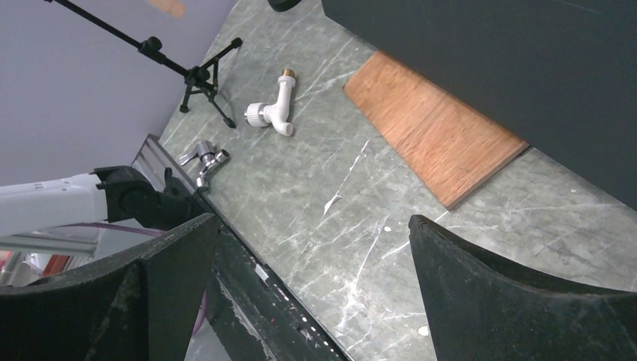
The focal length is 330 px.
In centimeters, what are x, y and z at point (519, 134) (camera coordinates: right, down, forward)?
(16.8, -3.8, 27.8)

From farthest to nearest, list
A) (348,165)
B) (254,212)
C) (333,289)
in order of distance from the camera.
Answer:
(254,212) → (348,165) → (333,289)

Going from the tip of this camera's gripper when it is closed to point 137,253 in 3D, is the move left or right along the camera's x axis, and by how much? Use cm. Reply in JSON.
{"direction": "left", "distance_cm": 5.0}

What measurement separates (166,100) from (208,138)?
22.8 centimetres

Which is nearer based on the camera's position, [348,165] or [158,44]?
[348,165]

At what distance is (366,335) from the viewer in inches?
13.39

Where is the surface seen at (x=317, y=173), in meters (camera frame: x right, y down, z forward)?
(-0.010, -0.008, 0.441)

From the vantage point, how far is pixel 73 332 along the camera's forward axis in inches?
2.55

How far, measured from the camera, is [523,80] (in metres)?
0.24

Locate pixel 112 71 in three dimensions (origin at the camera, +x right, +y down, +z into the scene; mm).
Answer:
(-436, -220, 663)

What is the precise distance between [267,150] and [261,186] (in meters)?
0.06

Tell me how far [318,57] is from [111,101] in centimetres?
47.9

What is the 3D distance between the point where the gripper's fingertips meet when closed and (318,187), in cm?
28.4

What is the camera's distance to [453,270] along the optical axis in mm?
97

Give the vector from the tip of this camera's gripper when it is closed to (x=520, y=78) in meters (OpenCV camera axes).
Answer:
(0.154, -0.094, 0.095)

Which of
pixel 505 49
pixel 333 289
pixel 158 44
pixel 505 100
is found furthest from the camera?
pixel 158 44

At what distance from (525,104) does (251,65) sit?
1.593 ft

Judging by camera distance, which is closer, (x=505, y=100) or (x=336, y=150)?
(x=505, y=100)

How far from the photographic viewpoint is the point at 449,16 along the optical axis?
0.27 m

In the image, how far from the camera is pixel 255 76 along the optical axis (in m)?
0.59

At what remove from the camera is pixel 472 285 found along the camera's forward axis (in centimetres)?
8.4

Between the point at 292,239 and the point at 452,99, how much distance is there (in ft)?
0.85

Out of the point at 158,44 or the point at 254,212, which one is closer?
the point at 254,212

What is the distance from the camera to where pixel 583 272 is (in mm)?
255

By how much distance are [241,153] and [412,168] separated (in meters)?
0.31

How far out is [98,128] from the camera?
694 millimetres

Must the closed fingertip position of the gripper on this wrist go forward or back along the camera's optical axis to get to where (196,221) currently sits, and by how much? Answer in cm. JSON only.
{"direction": "back", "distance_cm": 1.9}
